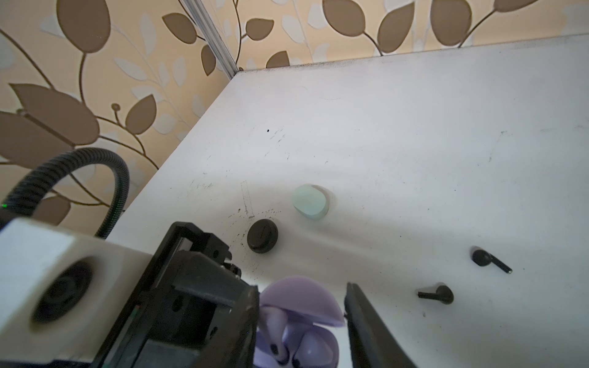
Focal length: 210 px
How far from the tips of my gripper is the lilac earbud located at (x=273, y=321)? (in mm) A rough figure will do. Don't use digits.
Nineteen millimetres.
